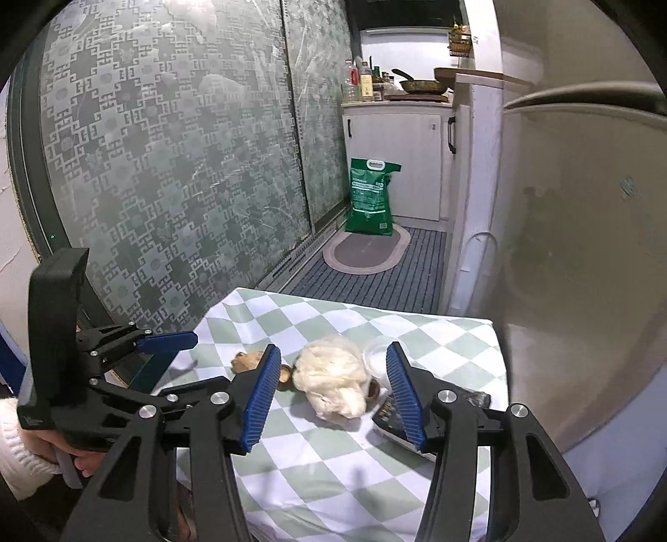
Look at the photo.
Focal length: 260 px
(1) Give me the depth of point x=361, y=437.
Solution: Roughly 6.4 inches
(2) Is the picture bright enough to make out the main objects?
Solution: Yes, the lighting is bright enough to see the main objects clearly.
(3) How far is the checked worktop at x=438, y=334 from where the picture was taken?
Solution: Roughly 9.0 inches
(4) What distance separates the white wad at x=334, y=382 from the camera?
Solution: Roughly 7.2 inches
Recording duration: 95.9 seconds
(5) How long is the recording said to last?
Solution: The recording is said to last 95.9 seconds.
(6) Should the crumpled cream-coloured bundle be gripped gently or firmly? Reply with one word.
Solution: Gently
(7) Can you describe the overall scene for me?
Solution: A gripper with blue-tipped fingers is held over a table covered with a checked cloth, with a few small items on it. Behind the table is a kitchen area with a white cabinet, a frying pan and a green bag on the floor. A patterned grey sliding door is on the left and a pale, glossy appliance is on the right.
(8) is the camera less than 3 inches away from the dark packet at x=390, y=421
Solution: Nope
